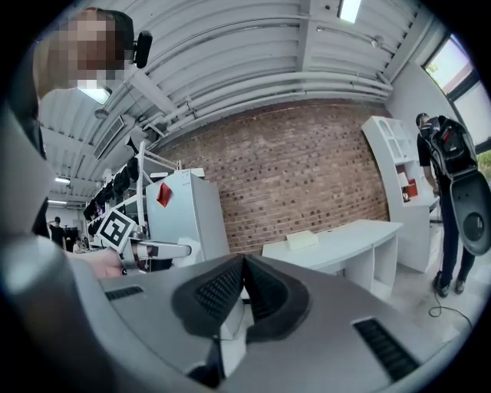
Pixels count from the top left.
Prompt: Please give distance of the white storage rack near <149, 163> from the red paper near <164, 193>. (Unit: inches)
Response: 24.8 inches

